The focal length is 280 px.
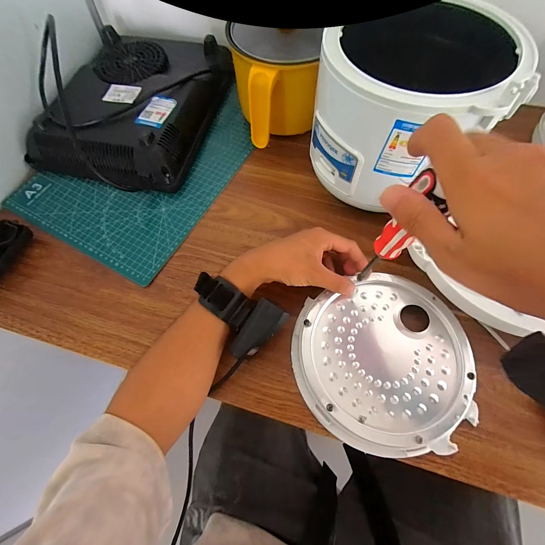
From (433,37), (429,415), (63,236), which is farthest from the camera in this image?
(63,236)

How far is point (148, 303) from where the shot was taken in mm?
366

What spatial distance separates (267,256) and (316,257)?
5.8cm

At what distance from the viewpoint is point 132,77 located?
486mm

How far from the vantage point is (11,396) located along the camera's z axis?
64.1cm

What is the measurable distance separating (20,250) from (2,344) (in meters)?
0.325

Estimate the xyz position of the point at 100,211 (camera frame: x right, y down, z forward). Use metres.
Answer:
(-0.263, -0.093, 0.427)

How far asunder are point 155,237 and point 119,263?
6.0 centimetres

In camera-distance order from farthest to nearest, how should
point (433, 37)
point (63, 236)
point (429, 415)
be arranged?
point (63, 236), point (433, 37), point (429, 415)

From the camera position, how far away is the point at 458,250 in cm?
15.2

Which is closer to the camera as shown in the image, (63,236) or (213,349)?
(213,349)

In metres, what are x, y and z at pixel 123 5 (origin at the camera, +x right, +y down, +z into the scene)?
(-0.292, -0.524, 0.546)

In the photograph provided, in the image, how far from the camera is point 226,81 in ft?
1.670

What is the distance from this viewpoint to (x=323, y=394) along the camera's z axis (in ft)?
0.991

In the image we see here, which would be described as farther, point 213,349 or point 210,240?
point 210,240

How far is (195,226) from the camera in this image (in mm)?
410

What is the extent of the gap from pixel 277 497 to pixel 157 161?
531 mm

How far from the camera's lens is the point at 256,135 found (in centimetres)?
42.6

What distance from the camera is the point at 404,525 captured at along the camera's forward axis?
38.7 centimetres

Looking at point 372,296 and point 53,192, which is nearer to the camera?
point 372,296

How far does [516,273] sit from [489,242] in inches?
0.78

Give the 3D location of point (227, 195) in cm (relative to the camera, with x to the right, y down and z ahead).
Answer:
(-7.0, -11.9, 43.3)

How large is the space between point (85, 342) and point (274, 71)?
423 millimetres
